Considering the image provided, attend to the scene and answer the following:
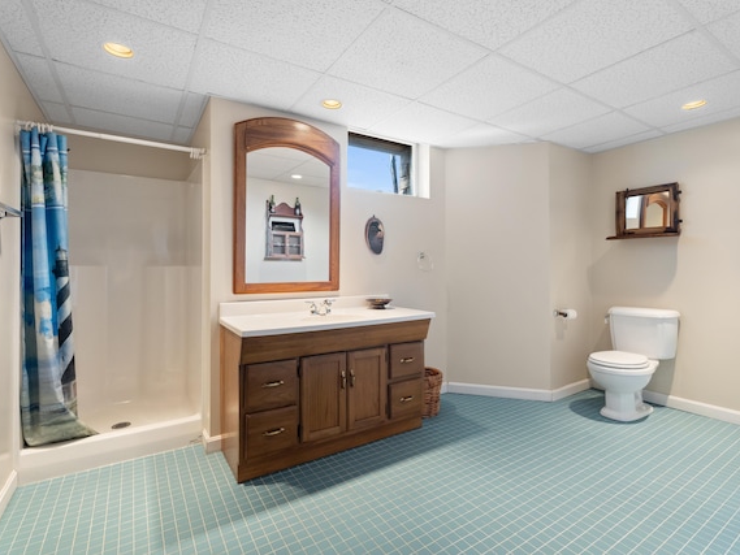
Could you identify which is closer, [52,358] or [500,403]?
[52,358]

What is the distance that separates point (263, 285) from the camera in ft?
8.61

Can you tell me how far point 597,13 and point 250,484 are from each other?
9.29ft

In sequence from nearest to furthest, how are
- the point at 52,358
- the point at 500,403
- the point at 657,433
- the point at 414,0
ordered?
the point at 414,0
the point at 52,358
the point at 657,433
the point at 500,403

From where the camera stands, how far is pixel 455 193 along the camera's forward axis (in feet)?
11.6

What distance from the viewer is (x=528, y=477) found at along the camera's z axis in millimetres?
2094

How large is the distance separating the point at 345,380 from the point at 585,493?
1.41 metres

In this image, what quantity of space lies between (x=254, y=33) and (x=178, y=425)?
2.33m

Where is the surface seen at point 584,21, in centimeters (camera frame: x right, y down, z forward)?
(97, -115, 171)

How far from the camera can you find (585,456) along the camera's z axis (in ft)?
7.63

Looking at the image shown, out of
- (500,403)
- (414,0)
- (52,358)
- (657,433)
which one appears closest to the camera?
(414,0)

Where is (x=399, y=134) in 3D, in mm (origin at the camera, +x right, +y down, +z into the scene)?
(249, -1178, 3150)

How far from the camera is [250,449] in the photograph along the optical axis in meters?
2.09

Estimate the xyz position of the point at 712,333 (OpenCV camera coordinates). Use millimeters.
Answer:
(2649, 432, 2924)

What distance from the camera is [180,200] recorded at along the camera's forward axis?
11.0 ft

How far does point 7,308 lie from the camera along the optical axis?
196 cm

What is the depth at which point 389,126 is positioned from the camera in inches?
117

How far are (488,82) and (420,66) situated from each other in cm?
46

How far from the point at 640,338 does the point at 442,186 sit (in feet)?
6.88

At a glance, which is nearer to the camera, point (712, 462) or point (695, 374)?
point (712, 462)

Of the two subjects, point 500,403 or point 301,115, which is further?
point 500,403

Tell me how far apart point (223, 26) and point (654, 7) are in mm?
1880

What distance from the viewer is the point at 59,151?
2.25m
